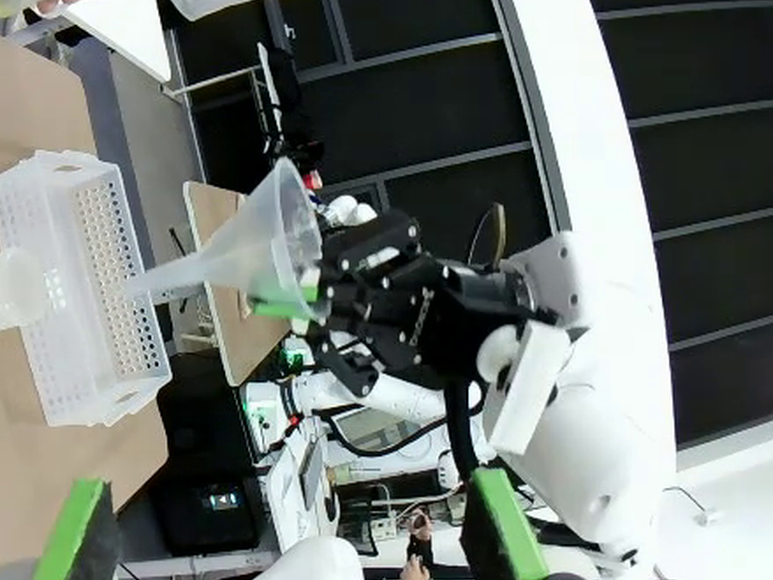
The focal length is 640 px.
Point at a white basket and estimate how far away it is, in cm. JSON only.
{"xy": [103, 341], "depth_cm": 80.5}
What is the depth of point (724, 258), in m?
3.919
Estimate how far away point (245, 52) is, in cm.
457.5
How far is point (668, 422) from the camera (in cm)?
407.4
